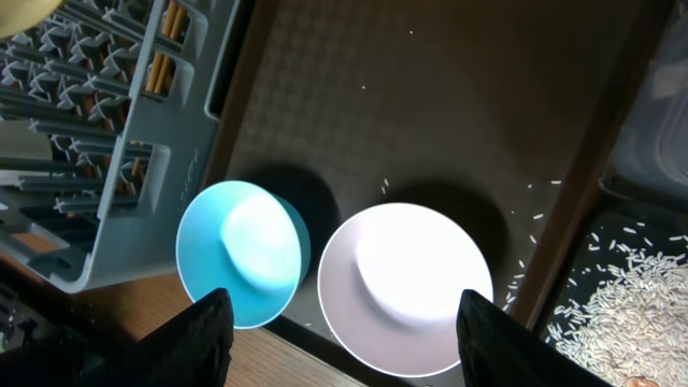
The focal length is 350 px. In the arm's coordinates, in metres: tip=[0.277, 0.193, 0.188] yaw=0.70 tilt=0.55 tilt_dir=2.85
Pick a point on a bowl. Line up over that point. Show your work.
Bowl: pixel (402, 261)
Going straight down, the gripper lands at: (418, 242)
Offset right in the picture: about -0.012 m
Offset up in the picture: about -0.015 m
Picture right, in the arm's axes = (cos(yaw), sin(yaw)) = (cos(0.70), sin(0.70)) = (0.765, 0.644)
Picture up, in the arm's axes = (-sin(yaw), cos(yaw)) = (-0.644, 0.765)
Move = offset right * picture right + offset up * picture up = -0.012 * (0.765, 0.644) + (-0.015) * (-0.644, 0.765) = (0.000, -0.019) m
Goal = tip + move = (0.277, 0.193) + (0.000, -0.019) = (0.277, 0.174) m
Distance to move = sqrt(0.000^2 + (-0.019)^2) = 0.019 m
Already lined up (within 0.02 m)? 0.019 < 0.02, so yes
